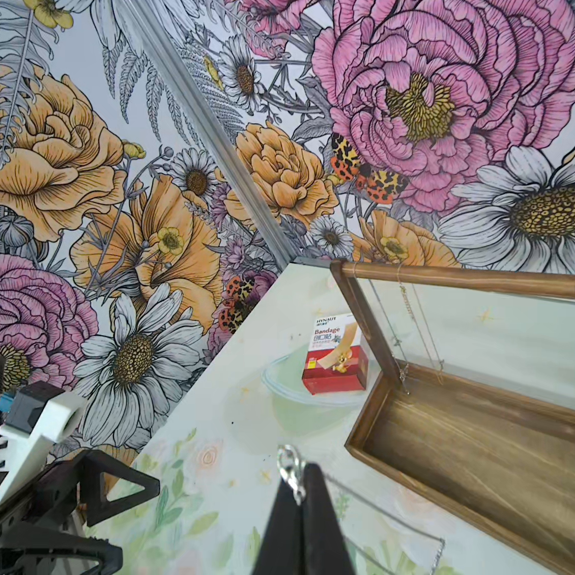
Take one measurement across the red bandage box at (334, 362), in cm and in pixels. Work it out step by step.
True span ≈ 12.9 cm
Edge pixels: (330, 316), (337, 391)
Span in the image = √((337 − 330)² + (391 − 316)²) = 75 px
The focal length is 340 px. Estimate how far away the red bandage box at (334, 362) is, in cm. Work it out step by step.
Depth = focal length × true span ÷ span in the image = 340 × 12.9 ÷ 75 = 58.5 cm
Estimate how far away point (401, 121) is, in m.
0.51
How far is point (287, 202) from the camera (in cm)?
84.2
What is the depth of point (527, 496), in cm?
38.3
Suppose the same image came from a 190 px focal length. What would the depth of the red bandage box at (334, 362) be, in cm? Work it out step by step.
Depth = focal length × true span ÷ span in the image = 190 × 12.9 ÷ 75 = 32.7 cm
